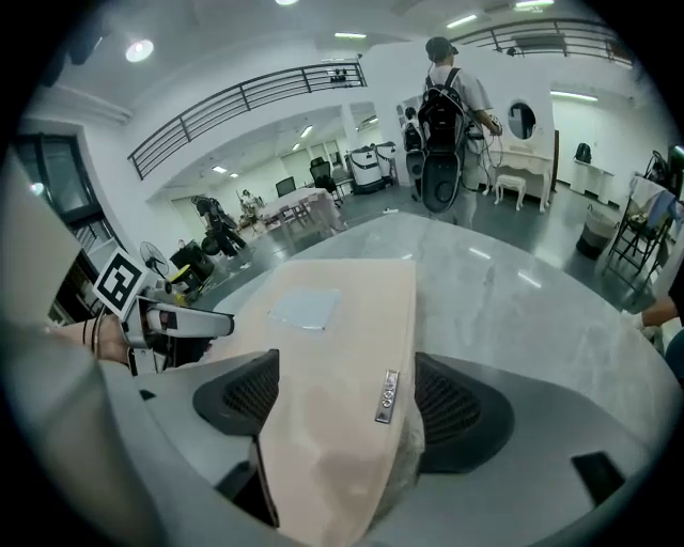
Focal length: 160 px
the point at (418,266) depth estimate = 27.2 cm
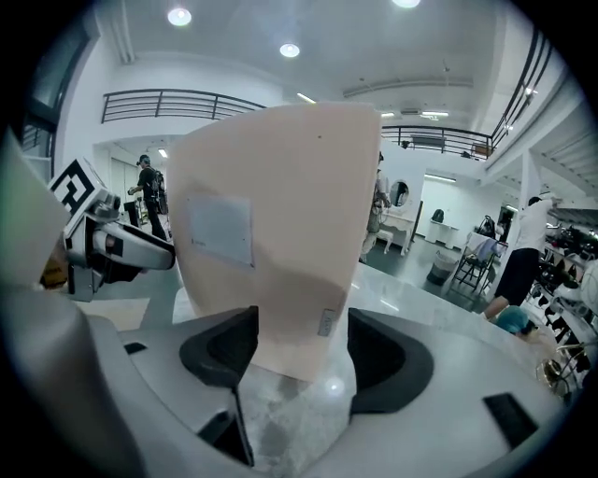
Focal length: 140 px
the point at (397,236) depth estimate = 262.9 cm
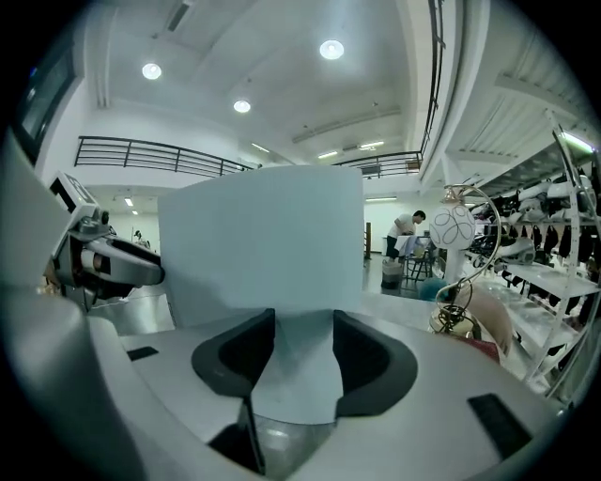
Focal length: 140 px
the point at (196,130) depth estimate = 334.6 cm
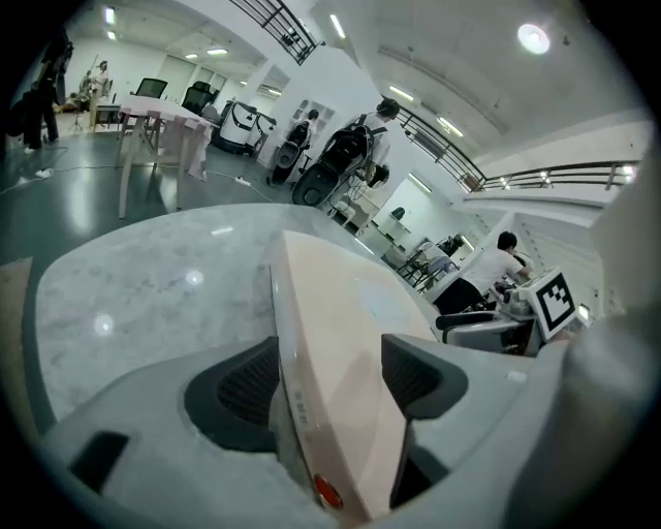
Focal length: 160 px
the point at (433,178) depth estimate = 368.6 cm
